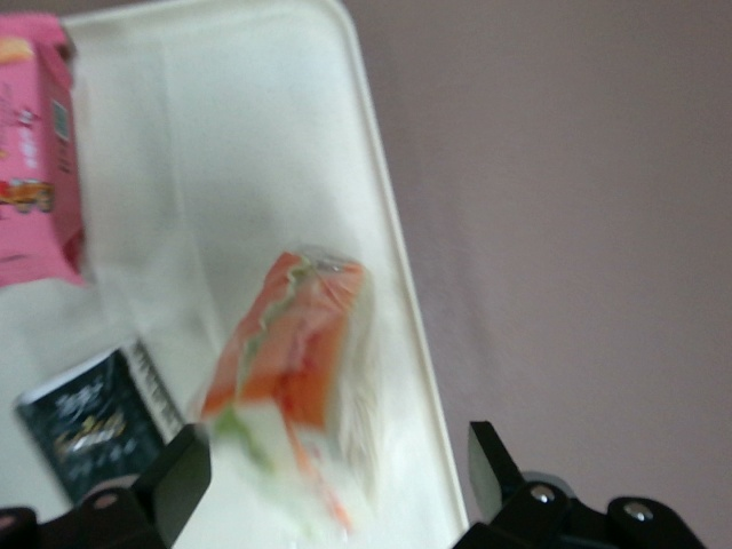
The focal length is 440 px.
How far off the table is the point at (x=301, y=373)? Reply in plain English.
Its height is 9.6 centimeters.
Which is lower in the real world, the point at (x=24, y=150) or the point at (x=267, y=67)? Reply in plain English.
It's the point at (x=267, y=67).
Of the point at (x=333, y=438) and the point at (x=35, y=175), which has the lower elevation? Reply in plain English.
It's the point at (x=35, y=175).
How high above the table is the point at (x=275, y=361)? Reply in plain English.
It's 9.3 centimeters up.
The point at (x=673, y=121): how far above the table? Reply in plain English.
Its height is 0.0 centimeters.
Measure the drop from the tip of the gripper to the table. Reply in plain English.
I'd estimate 8.3 centimeters.
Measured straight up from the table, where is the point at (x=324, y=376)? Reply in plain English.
It's 9.2 centimeters up.
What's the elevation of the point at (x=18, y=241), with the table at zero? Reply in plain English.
Its height is 3.8 centimeters.
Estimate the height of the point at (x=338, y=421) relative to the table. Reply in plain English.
Its height is 9.8 centimeters.
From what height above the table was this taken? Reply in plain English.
It's 23.6 centimeters up.
